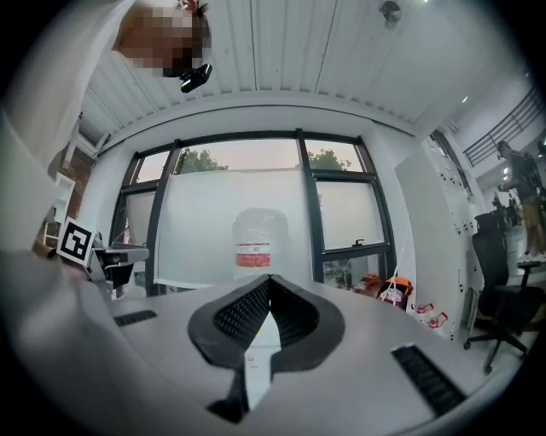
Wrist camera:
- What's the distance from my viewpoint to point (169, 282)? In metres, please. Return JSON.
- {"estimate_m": 1.01}
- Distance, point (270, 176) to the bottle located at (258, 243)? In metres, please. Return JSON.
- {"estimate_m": 0.96}
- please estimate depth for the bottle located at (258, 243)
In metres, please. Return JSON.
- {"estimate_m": 0.52}
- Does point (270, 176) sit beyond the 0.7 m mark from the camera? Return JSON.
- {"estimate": true}
